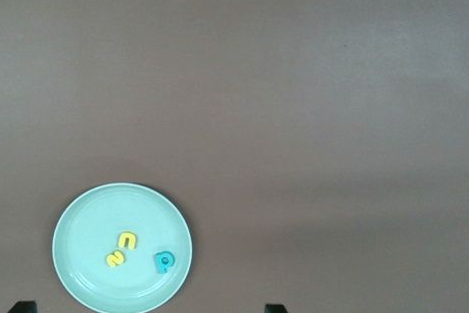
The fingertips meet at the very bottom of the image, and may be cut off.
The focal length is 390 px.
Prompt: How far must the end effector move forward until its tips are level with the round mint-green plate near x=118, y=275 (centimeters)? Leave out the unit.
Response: 39.5

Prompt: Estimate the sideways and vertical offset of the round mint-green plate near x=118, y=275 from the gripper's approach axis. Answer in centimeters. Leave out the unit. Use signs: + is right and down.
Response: -7.6, 14.0

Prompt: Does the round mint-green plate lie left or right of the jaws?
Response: left

